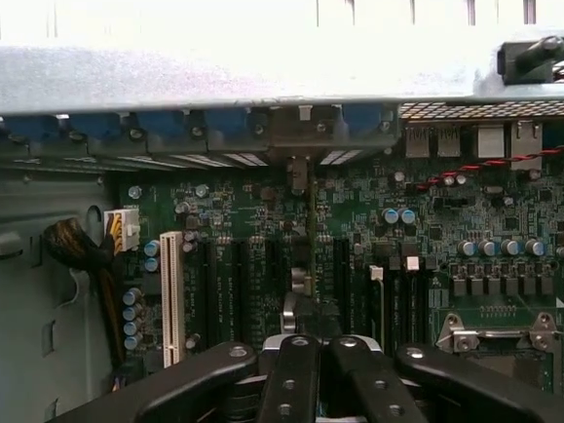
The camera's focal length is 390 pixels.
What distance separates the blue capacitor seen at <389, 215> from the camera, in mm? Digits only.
226
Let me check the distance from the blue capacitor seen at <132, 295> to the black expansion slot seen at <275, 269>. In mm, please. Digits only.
87
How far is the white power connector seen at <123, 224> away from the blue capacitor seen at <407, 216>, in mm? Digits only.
164
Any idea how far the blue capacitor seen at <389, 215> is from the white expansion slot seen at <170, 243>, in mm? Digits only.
129
